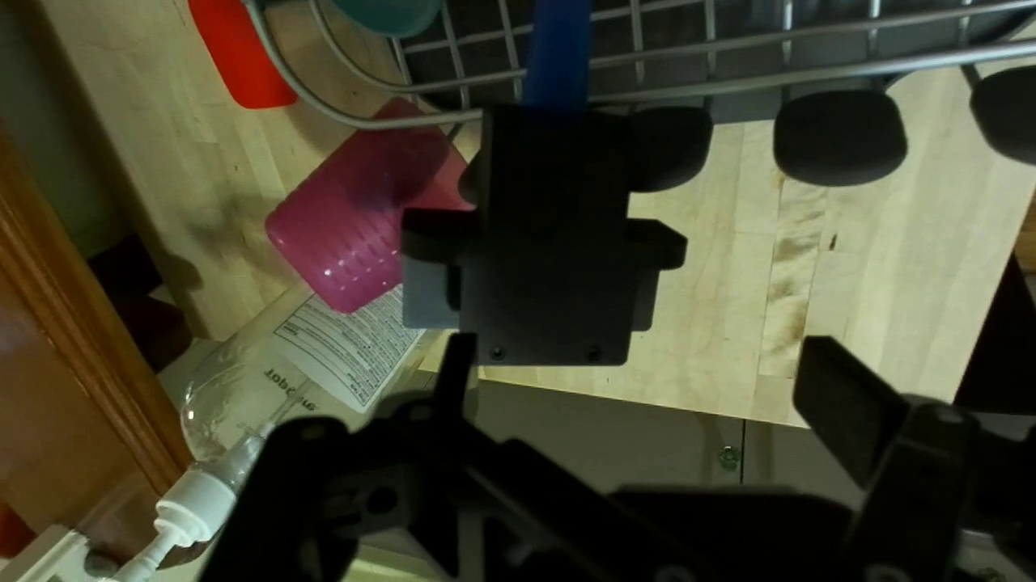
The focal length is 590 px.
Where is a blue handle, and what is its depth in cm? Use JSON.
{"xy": [558, 61], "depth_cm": 18.9}
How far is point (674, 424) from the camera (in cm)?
92.6
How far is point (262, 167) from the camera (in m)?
0.452
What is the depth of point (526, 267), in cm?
19.3
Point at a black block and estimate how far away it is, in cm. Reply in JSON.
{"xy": [554, 242], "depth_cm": 19.1}
